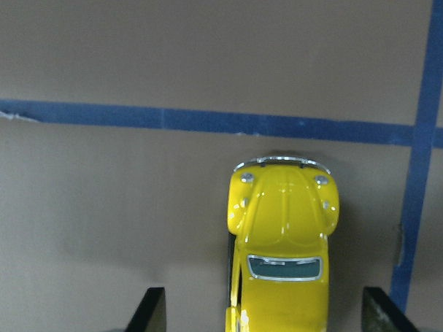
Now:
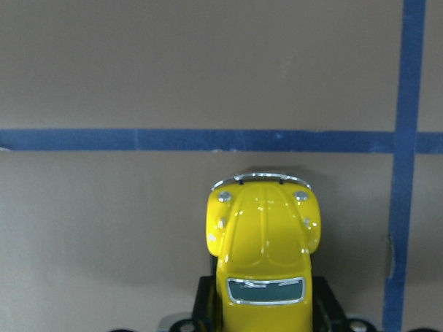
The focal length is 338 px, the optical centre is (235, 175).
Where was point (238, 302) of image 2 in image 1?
[258, 277]
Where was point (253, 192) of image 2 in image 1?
[275, 174]
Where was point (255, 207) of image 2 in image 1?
[277, 189]
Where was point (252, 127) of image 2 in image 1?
[276, 112]
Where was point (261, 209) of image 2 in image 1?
[283, 190]
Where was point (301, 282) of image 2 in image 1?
[318, 261]
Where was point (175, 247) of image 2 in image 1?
[194, 225]
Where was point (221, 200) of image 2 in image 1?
[244, 180]
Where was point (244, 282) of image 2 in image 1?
[263, 259]
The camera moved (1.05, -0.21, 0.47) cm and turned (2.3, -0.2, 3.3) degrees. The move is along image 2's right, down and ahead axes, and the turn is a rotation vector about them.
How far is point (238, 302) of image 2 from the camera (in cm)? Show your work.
In image 1: (258, 277)
Lens distortion: small
Corrected for the turn = (258, 277) rotated by (-2.3, 0.2, -3.3) degrees = (266, 290)
Disparity in x = 266 - 238 = 28 px
Pixels from centre = 266 - 235 = 31 px
Depth = (focal length * move right - pixels from centre * move ahead) / disparity = (338 * 1.05 - 31 * 0.47) / 28 = (354.9 - 14.57) / 28 = 340.33 / 28 = 12.2 cm
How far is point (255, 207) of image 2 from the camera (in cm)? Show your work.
In image 1: (277, 189)
Lens distortion: small
Corrected for the turn = (277, 189) rotated by (-2.3, 0.2, -3.3) degrees = (279, 200)
Disparity in x = 279 - 255 = 24 px
Pixels from centre = 279 - 235 = 44 px
Depth = (focal length * move right - pixels from centre * move ahead) / disparity = (338 * 1.05 - 44 * 0.47) / 24 = (354.9 - 20.68) / 24 = 334.22 / 24 = 13.9 cm
